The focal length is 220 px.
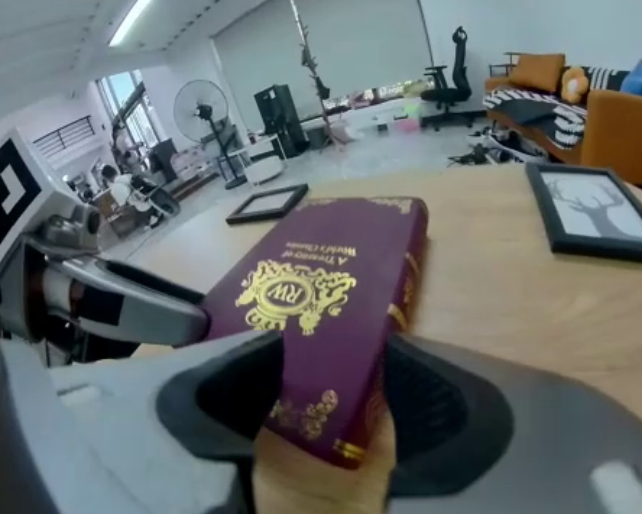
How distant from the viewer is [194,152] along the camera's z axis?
3.312 m

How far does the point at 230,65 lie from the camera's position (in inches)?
109.24

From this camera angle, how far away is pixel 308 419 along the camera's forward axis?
0.114 m

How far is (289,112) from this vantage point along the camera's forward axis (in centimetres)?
282.8

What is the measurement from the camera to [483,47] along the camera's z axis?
4.850 feet

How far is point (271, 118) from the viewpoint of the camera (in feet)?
9.035

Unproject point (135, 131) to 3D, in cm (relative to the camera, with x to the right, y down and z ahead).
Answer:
(-380.1, -240.4, 327.4)

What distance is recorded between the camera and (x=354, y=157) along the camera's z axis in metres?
2.151

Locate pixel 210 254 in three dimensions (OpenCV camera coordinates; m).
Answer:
(-0.201, -0.002, 0.382)

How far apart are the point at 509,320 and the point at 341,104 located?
3539 millimetres

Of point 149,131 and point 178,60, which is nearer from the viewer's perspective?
point 178,60

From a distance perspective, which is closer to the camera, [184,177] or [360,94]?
[360,94]

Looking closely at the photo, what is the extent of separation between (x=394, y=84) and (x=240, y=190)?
252.9 centimetres

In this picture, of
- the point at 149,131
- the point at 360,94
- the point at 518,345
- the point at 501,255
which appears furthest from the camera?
the point at 149,131

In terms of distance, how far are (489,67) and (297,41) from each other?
2632 millimetres

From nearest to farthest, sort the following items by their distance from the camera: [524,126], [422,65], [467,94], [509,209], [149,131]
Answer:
[509,209]
[524,126]
[467,94]
[422,65]
[149,131]

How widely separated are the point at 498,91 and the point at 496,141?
83.3 centimetres

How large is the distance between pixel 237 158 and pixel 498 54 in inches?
141.60

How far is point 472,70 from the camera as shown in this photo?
5.816 feet

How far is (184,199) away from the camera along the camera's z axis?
10.707 feet

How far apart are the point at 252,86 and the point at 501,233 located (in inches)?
161.58

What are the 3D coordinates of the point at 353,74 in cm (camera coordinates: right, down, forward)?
(44.6, -256.9, 249.3)
